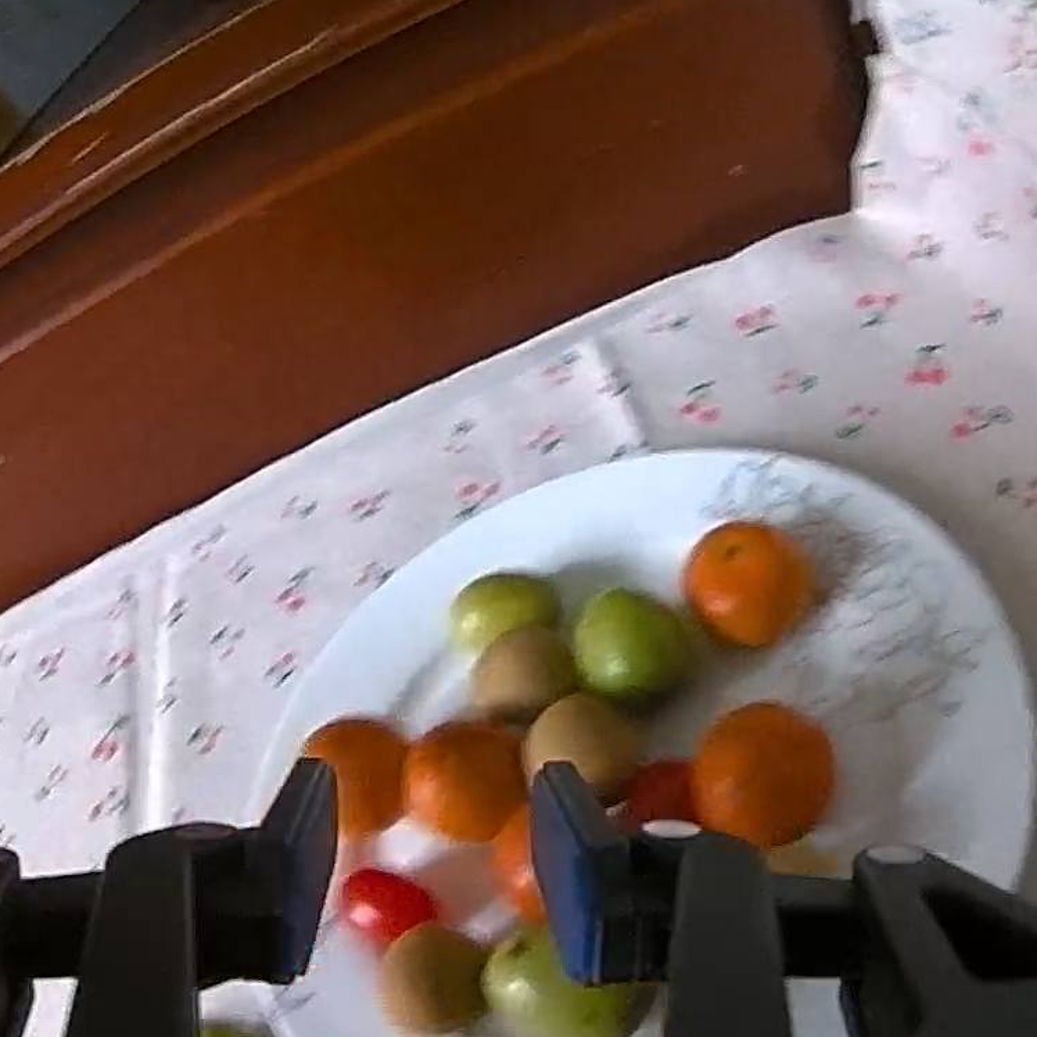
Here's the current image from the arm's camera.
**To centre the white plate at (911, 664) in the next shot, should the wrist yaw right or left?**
right

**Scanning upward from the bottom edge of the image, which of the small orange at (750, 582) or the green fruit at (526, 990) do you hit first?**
the green fruit

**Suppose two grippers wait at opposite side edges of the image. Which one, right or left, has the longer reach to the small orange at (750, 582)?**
left

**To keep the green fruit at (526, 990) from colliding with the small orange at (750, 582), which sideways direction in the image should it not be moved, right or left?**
right

